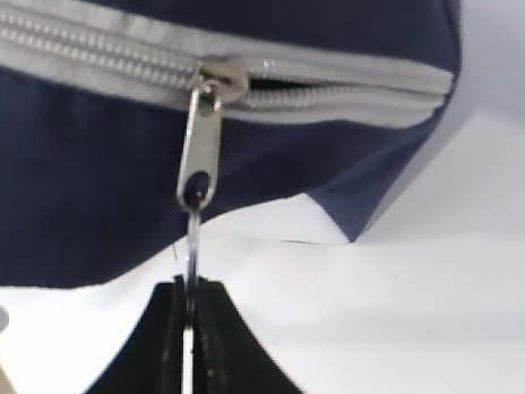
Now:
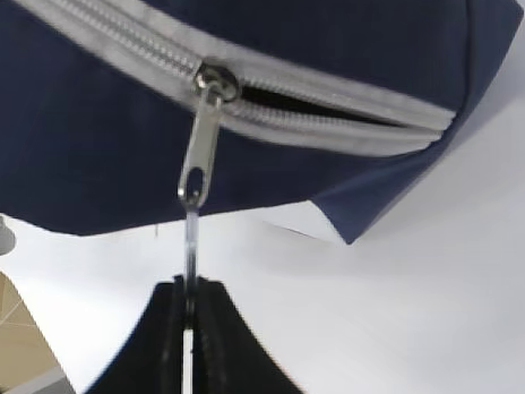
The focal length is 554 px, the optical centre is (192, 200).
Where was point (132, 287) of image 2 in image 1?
[90, 307]
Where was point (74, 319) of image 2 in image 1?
[29, 342]
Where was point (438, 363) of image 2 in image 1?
[400, 387]
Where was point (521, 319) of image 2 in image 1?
[483, 340]
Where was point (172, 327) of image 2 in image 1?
on the gripper
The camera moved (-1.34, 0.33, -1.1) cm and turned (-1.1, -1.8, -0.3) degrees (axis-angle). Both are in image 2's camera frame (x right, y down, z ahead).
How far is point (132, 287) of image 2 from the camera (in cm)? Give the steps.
In image 1: (90, 307)
Lens distortion: small
With the camera's turn undone = (90, 307) rotated by (1.1, 1.8, 0.3) degrees = (108, 295)
Shift in x = 108 − 132 = -24 px
Pixels from centre = 108 − 192 = -84 px
Depth = (focal length × move right − pixels from centre × move ahead) / shift = (554 × (-1.34) − (-84) × (-1.1)) / (-24) = (-742.36 − 92.4) / (-24) = -834.76 / (-24) = 34.8 cm
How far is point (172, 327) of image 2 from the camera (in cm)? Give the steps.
In image 1: it moves with the camera, so can't triangulate
Depth ≈ 9.5 cm
